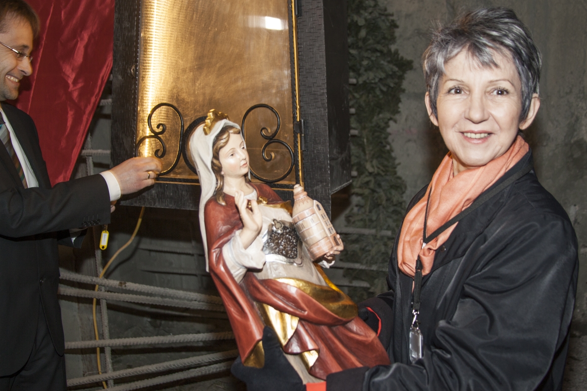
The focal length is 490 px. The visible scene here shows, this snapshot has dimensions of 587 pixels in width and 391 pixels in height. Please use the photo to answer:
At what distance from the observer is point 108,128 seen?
355 centimetres

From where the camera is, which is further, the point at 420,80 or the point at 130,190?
the point at 420,80

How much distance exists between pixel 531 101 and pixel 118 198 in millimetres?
1554

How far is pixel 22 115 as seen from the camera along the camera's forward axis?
228cm

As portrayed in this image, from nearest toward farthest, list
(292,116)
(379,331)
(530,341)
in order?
1. (530,341)
2. (379,331)
3. (292,116)

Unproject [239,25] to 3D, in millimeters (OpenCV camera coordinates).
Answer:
(-213, -674, 1945)

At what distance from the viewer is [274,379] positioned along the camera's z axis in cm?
121

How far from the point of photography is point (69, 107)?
266cm

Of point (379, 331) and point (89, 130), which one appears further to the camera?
point (89, 130)

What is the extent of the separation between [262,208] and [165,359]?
2936mm

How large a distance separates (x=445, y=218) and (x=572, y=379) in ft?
8.32

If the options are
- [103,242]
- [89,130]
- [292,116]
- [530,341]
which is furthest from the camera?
[89,130]

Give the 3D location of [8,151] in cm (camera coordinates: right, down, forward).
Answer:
(-115, -18, 203)

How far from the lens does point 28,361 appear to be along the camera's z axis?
6.80ft

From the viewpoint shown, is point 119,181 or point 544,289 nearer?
point 544,289

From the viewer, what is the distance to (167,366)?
2.84m

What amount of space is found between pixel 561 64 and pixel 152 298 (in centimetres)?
300

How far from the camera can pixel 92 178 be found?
1.97 metres

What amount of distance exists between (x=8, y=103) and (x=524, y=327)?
268 centimetres

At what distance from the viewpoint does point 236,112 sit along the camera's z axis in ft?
6.44

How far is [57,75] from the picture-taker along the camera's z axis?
2.64m

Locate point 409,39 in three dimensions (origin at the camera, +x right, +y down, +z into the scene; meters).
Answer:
(0.80, -1.08, 3.36)

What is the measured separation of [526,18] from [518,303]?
106 inches
